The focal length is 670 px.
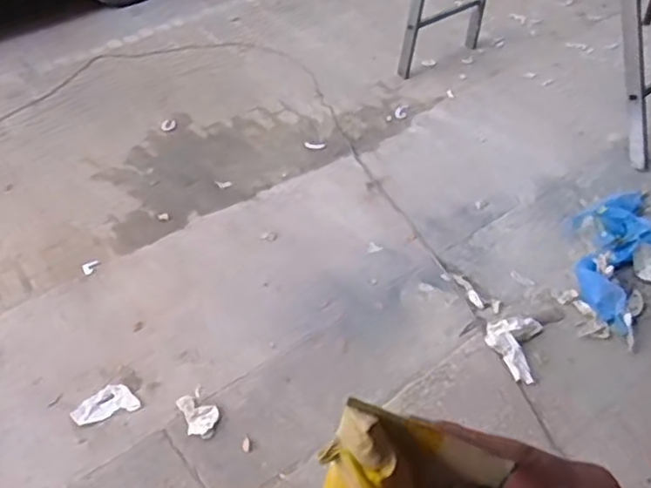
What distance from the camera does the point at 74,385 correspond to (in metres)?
1.938

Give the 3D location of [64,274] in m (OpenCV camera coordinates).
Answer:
(-0.946, 0.109, 2.430)

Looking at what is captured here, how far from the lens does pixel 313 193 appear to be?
265.5cm

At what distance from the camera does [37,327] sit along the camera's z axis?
2233 mm

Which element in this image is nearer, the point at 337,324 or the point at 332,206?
the point at 337,324

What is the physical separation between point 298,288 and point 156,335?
1.527ft

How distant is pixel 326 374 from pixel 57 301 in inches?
40.70

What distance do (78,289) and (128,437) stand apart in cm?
79.1

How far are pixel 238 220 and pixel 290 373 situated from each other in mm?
831

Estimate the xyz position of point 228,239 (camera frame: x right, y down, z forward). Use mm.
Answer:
(-355, -18, 2460)

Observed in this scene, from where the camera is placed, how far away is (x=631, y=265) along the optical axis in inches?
81.97

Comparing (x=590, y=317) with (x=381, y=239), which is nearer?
(x=590, y=317)

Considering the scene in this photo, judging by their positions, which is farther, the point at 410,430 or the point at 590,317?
the point at 590,317

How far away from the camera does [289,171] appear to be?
2.829 metres

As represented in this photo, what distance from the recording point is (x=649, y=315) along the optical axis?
197.4 centimetres

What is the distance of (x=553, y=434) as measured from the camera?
1.738 metres

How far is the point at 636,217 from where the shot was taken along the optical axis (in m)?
2.158

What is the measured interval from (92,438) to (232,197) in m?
1.204

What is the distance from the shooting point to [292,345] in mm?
1970

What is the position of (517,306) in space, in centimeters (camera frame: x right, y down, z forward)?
(57.7, 18.7, 201.3)

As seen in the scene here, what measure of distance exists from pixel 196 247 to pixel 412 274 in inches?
31.80

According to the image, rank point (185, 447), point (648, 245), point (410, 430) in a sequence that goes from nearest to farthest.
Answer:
point (410, 430)
point (185, 447)
point (648, 245)

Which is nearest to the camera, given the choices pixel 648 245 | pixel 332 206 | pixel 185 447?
pixel 185 447
